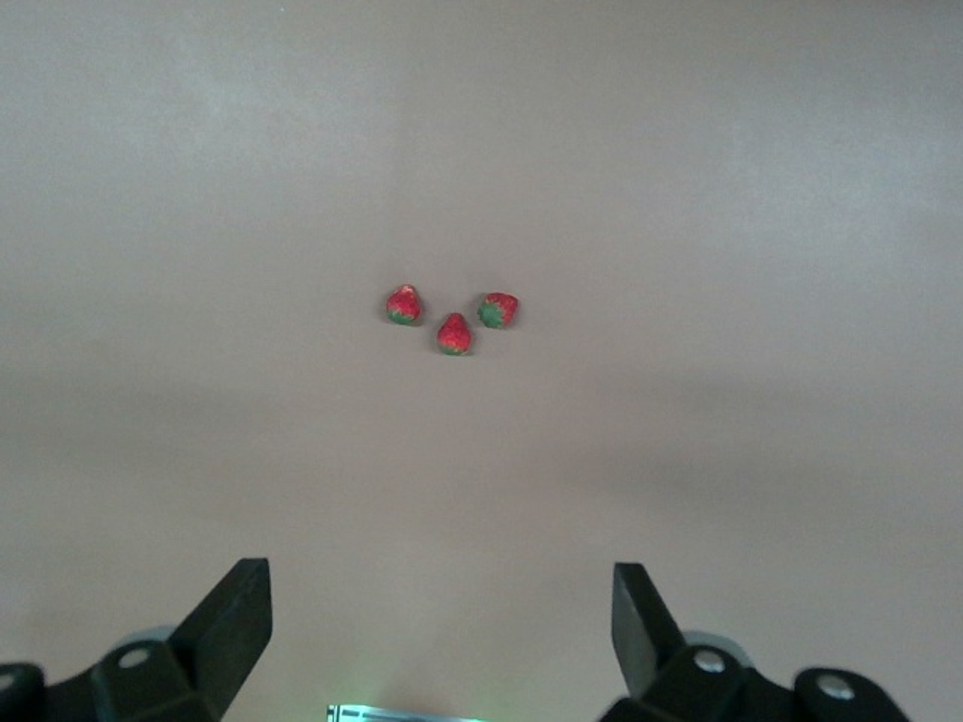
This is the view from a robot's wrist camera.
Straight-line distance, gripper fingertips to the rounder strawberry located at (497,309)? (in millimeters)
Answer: 382 mm
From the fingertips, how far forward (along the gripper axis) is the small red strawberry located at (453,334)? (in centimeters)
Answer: 38.5 cm
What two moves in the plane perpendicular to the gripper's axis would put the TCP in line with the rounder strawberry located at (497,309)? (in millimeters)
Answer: 25 mm right and 66 mm up
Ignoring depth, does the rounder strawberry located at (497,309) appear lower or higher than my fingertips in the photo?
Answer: higher
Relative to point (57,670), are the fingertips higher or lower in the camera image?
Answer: higher
